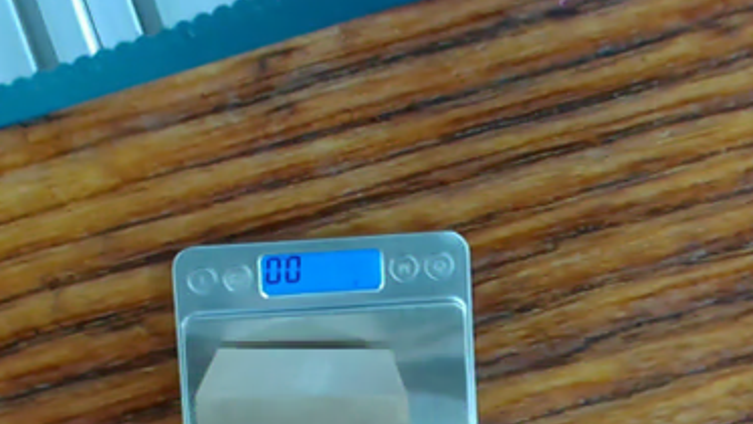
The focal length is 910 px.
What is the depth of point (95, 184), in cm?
33.1
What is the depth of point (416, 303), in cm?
32.3
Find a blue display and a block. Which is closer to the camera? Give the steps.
Blue display: pixel (321, 269), depth ~ 32.2 cm
Block: pixel (299, 390), depth ~ 24.0 cm
Comparison: 24.0 < 32.2
Closer: block
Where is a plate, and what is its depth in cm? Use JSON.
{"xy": [439, 344], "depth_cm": 32.3}
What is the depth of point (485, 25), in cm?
32.7
